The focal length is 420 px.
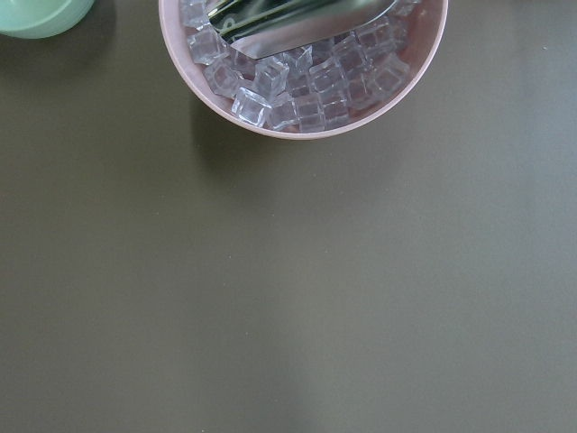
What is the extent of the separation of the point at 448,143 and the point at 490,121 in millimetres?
43

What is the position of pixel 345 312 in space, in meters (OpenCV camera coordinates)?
(0.050, 0.087, 0.371)

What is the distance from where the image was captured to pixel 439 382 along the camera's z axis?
365 mm

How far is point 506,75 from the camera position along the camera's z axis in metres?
0.373

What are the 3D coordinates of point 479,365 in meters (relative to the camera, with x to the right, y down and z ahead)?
(0.165, 0.132, 0.364)

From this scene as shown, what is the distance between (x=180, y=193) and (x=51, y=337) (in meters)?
0.177

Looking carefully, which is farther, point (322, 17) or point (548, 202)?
point (548, 202)

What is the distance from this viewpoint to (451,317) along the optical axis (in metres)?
0.367

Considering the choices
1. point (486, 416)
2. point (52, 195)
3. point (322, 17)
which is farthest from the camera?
point (52, 195)

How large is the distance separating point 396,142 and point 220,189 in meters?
0.164

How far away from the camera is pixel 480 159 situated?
371mm

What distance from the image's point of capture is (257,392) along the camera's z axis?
1.217ft

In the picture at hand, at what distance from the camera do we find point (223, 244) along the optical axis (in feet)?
1.239

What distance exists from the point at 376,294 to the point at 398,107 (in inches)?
6.66

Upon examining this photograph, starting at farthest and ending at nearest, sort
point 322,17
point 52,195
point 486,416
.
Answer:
point 52,195, point 486,416, point 322,17

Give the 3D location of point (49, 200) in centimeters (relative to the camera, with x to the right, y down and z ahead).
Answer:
(-22.3, -1.3, 38.6)

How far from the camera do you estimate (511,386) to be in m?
0.362

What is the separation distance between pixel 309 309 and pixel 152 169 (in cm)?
19.2

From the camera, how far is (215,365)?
37.4 cm

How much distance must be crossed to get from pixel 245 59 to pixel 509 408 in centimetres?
36.8

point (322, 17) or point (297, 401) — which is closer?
point (322, 17)

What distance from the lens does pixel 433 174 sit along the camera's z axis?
14.66 inches
